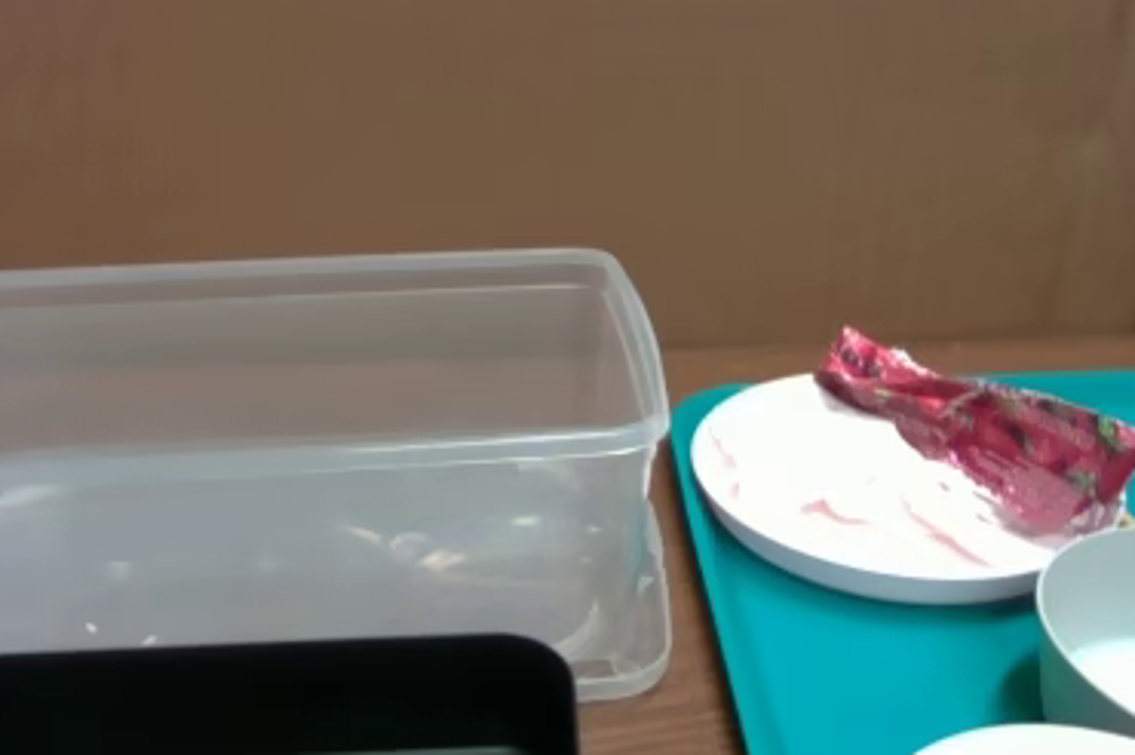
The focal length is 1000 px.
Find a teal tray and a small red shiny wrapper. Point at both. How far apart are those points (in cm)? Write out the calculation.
Teal tray: pixel (869, 676), depth: about 35.7 cm
Small red shiny wrapper: pixel (1053, 455), depth: about 40.5 cm
Difference in the image plane: about 12.0 cm
Depth difference = 40.5 - 35.7 = 4.8 cm
Total distance = sqrt(difference in the image plane^2 + depth difference^2) = sqrt(12.0^2 + 4.8^2) = 12.9 cm
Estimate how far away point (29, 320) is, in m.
0.439
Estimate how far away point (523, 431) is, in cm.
48.7
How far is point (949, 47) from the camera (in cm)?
54.9
